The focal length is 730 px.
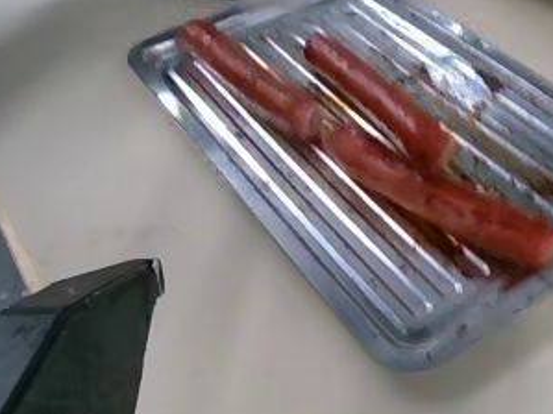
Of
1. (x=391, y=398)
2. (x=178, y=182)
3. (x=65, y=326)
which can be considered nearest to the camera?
(x=65, y=326)

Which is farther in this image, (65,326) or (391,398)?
(391,398)

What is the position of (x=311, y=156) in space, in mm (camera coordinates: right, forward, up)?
(14, 290, 20)

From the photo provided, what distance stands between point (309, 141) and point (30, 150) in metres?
0.120

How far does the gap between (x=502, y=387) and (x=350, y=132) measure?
118mm

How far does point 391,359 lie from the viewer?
0.221 m

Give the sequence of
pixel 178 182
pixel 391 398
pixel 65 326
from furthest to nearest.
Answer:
pixel 178 182, pixel 391 398, pixel 65 326

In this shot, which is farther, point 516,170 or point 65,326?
point 516,170

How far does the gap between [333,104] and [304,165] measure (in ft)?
0.128

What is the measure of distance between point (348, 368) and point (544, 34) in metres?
0.211

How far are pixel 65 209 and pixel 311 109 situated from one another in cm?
10.3

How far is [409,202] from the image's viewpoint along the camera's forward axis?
10.15 inches

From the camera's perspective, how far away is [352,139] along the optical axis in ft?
0.932

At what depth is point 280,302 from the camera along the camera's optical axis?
25.0 centimetres

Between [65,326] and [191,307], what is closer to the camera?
[65,326]

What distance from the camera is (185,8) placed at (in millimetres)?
391

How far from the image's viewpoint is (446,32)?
345mm

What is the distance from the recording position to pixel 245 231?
0.905 feet

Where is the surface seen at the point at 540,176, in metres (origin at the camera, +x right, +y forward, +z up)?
(0.100, 0.268, 0.012)

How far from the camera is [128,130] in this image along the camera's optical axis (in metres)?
0.326

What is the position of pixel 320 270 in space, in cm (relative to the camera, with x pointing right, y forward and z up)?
(1.5, 24.8, -2.2)

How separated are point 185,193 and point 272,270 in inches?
2.18

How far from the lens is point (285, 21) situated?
36.8cm
